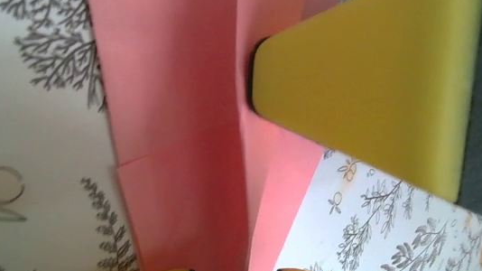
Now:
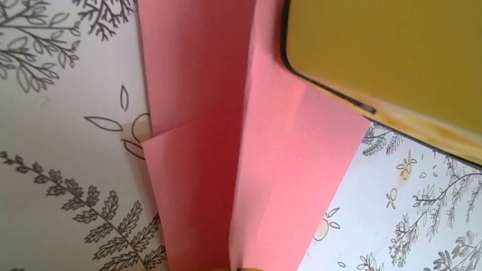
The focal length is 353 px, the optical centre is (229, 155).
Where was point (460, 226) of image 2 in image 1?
[420, 215]
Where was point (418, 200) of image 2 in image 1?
[367, 199]
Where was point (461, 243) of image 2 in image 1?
[422, 232]
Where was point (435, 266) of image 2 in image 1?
[394, 260]
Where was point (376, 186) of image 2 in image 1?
[315, 194]
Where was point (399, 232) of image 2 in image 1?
[348, 236]
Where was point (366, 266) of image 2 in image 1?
out of view
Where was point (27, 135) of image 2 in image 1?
out of view
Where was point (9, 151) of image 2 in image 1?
out of view
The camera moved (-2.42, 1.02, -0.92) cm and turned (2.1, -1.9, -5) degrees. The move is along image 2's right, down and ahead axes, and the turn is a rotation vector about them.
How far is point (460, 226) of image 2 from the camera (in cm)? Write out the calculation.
Same point in image 1: (420, 215)
Lens distortion: small
Without the rotation = (420, 215) rotated by (-2.1, 1.9, 5) degrees = (430, 247)
Parallax in x = 430 - 460 = -30 px
Pixels from centre = 430 - 229 = 201 px
Depth = (focal length * move right - pixels from centre * move ahead) / parallax = (353 * (-2.42) - 201 * (-0.92)) / (-30) = (-854.26 - (-184.92)) / (-30) = -669.34 / (-30) = 22.3 cm
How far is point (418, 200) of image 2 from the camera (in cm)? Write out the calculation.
Same point in image 1: (367, 199)
Lens distortion: small
Without the rotation = (367, 199) rotated by (-2.1, 1.9, 5) degrees = (376, 226)
Parallax in x = 376 - 418 = -42 px
Pixels from centre = 376 - 229 = 147 px
Depth = (focal length * move right - pixels from centre * move ahead) / parallax = (353 * (-2.42) - 147 * (-0.92)) / (-42) = (-854.26 - (-135.24)) / (-42) = -719.02 / (-42) = 17.1 cm
